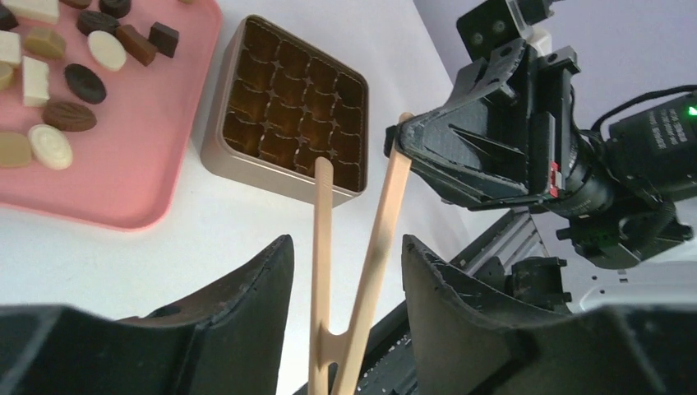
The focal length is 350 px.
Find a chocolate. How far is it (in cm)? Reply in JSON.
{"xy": [85, 85], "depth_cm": 30.8}
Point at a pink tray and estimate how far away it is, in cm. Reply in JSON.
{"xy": [112, 192], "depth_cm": 31.2}
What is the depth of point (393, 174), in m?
0.17
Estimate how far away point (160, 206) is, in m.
0.33
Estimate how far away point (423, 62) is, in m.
0.72
